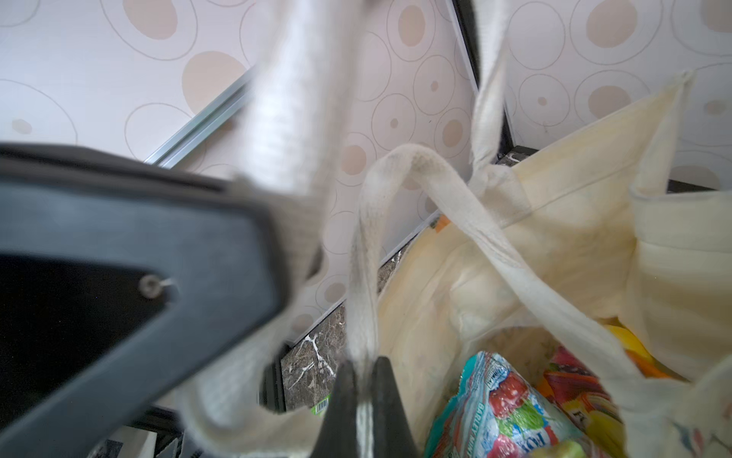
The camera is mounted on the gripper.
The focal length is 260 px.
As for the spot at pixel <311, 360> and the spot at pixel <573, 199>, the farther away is the spot at pixel <311, 360>.
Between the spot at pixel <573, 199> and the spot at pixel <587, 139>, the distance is 35 mm.
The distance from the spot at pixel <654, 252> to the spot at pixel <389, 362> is 165 mm.
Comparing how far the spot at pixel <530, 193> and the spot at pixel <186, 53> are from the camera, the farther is the spot at pixel <186, 53>.
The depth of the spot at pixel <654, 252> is 142 mm.
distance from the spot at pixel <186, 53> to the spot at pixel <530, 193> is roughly 473 mm
